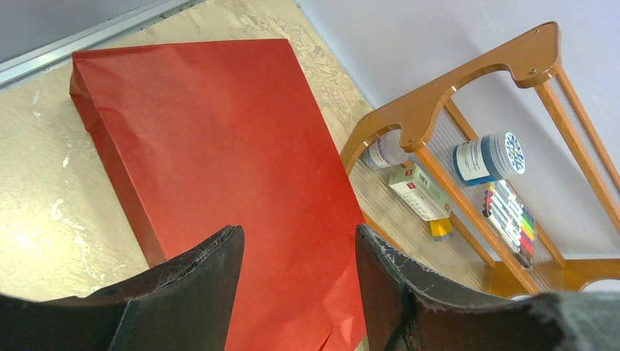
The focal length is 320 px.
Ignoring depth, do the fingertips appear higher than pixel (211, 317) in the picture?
yes
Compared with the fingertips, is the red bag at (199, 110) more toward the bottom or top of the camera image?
top
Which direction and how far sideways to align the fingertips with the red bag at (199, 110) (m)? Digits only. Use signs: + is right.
-0.105
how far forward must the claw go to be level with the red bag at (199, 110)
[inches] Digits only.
6.8
